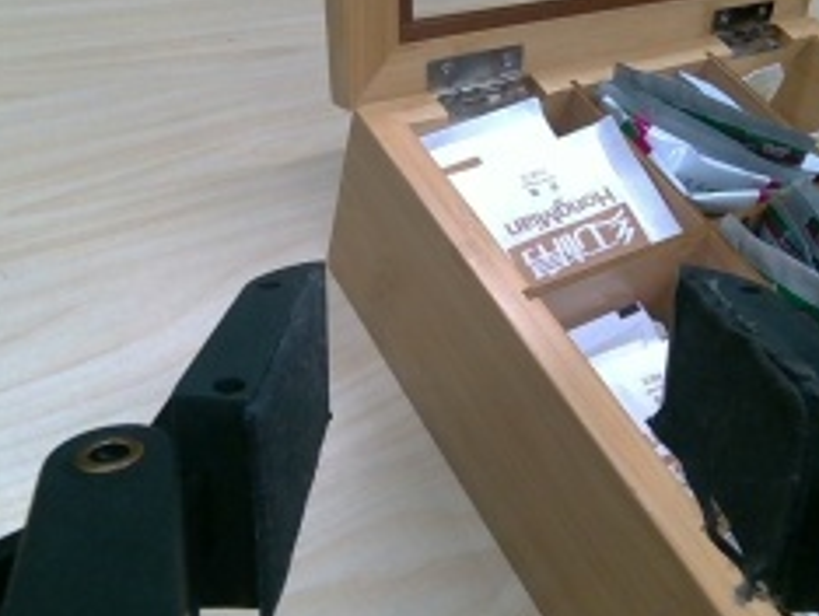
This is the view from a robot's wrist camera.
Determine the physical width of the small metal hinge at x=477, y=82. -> 0.8 inches
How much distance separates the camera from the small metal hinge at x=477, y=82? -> 9.7 inches
